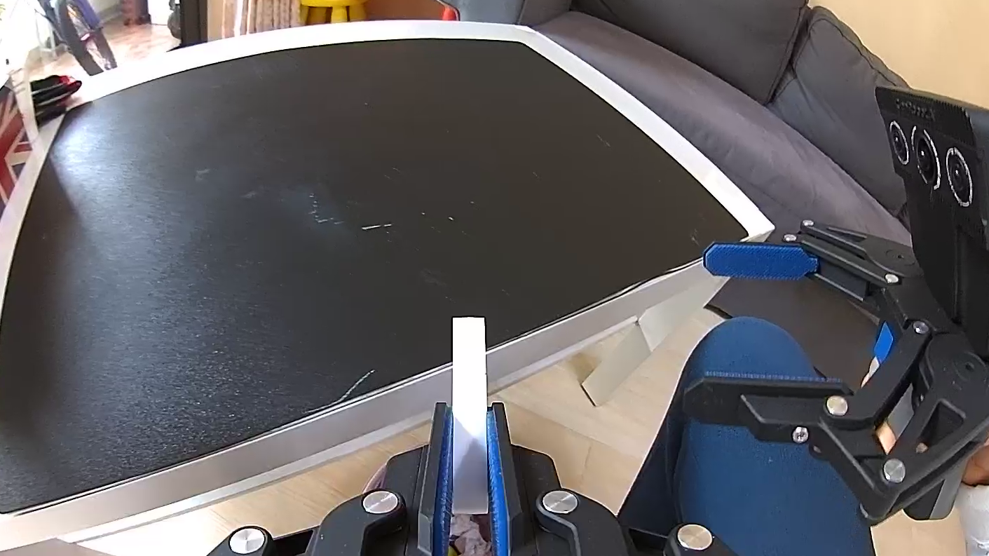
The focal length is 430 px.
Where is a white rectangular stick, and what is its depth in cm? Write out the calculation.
Location: (470, 371)
Endpoints: (469, 317), (470, 513)
Apparent size = √((470 − 469)² + (513 − 317)²) = 196 px
Actual size ≈ 5.6 cm
Depth = focal length × actual size ÷ apparent size = 430 × 5.6 ÷ 196 = 12.3 cm
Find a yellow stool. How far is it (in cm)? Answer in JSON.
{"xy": [322, 1], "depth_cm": 110.6}
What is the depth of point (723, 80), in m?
0.962
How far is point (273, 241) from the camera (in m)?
0.239
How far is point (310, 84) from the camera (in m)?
0.365
